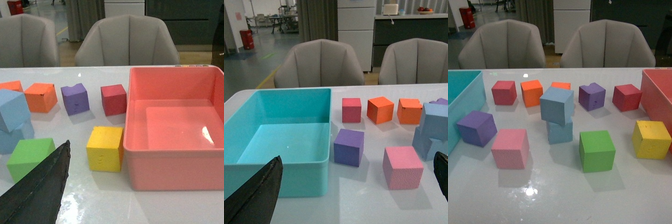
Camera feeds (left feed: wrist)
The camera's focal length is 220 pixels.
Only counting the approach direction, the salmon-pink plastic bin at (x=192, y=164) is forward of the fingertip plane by 16 cm.
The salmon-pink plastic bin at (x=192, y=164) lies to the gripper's right.
